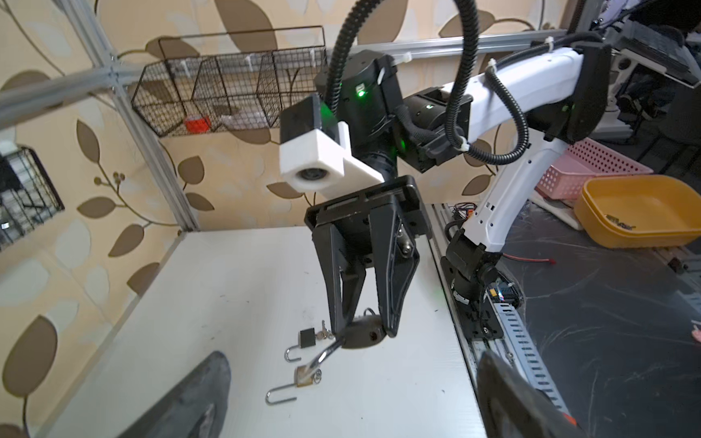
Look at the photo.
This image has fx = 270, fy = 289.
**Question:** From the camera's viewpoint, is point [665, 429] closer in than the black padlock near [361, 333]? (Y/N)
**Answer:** N.

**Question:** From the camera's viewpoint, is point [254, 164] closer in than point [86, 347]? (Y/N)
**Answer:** N.

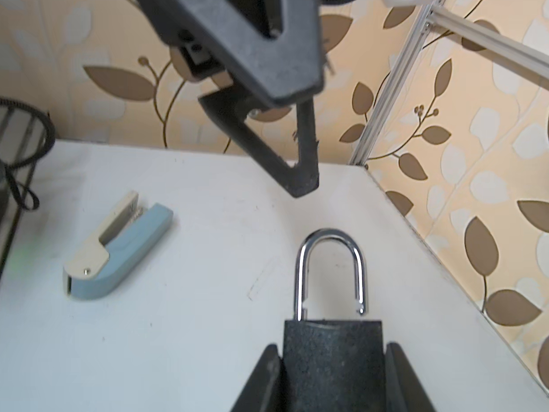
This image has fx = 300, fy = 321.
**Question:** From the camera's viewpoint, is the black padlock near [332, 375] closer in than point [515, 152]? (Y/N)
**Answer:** Y.

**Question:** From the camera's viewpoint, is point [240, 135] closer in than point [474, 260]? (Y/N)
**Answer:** Y.

